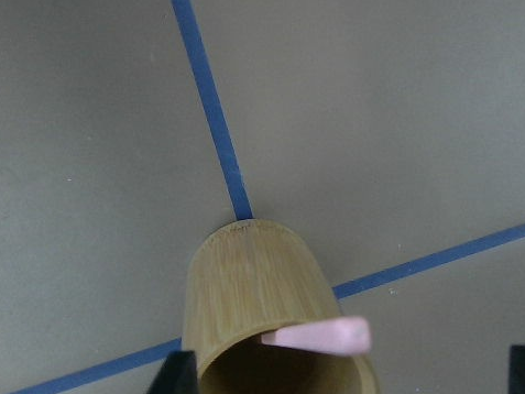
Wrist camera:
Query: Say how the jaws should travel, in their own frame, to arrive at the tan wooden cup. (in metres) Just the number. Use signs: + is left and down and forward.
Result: (+0.037, -0.001, +0.071)
